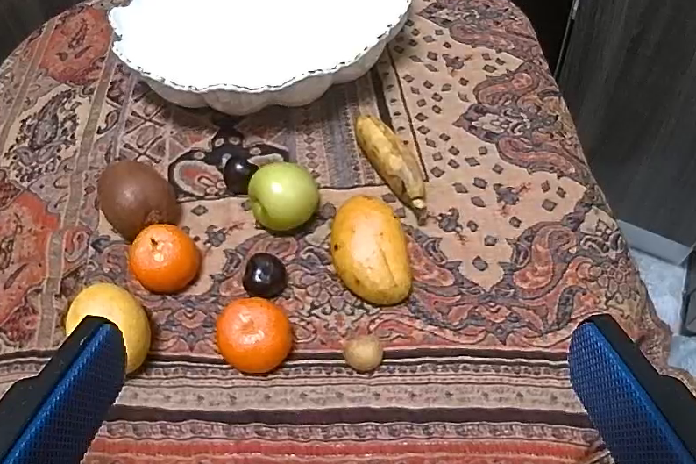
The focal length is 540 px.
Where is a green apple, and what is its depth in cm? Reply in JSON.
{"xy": [283, 195], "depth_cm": 36.2}
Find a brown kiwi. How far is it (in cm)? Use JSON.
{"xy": [136, 196], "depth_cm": 35.8}
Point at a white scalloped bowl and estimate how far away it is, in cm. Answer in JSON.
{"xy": [265, 31], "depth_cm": 52.8}
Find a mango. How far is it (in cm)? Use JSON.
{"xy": [369, 249], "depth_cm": 33.6}
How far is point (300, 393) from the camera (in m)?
0.304
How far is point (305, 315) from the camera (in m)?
0.340
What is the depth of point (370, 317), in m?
0.335
